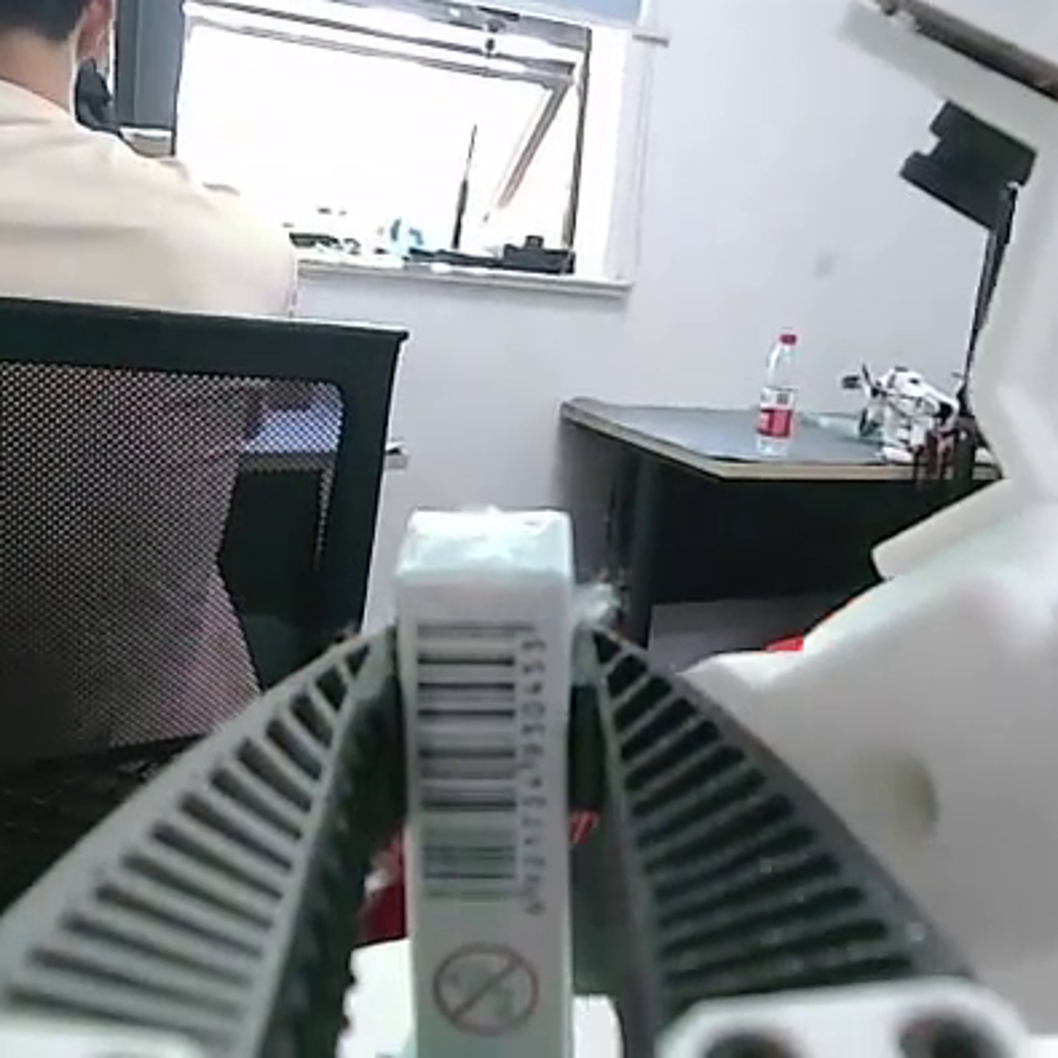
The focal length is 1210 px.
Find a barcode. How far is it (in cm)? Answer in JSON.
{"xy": [488, 820], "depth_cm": 12.1}
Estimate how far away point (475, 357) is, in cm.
254.5
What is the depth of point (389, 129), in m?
2.492
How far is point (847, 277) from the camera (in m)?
2.884
